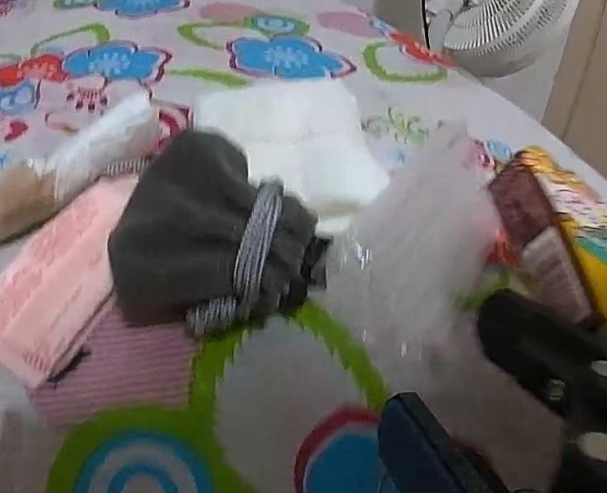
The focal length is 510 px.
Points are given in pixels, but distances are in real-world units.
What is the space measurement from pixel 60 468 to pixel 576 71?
1.354 meters

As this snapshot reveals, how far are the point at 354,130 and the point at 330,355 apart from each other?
95 mm

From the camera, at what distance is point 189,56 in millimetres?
310

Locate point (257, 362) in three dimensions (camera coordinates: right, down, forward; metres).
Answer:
(-0.014, 0.036, 0.152)

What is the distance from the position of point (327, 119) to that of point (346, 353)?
98mm

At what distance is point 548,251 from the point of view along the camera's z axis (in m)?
0.125

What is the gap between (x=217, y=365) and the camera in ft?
0.490

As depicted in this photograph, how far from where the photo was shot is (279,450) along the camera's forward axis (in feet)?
0.434

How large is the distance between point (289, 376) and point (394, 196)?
0.225 ft

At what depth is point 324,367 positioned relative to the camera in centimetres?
15.4

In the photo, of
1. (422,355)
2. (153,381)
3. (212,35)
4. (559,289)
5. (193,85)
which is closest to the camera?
(559,289)

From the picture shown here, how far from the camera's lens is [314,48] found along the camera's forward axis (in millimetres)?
339

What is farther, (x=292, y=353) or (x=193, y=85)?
(x=193, y=85)

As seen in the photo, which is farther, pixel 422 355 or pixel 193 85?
pixel 193 85

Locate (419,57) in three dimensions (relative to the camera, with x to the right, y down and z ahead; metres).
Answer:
(0.092, -0.138, 0.352)

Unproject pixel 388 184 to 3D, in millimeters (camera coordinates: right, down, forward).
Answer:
(31, -22, 181)

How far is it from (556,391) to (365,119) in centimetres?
20.0

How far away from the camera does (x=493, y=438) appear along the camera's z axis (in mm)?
143

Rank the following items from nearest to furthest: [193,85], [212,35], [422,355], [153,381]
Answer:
1. [153,381]
2. [422,355]
3. [193,85]
4. [212,35]

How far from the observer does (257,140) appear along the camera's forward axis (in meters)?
0.198

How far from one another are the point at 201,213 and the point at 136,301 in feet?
0.102

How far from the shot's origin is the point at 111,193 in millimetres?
185

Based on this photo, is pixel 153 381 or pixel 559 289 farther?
pixel 153 381
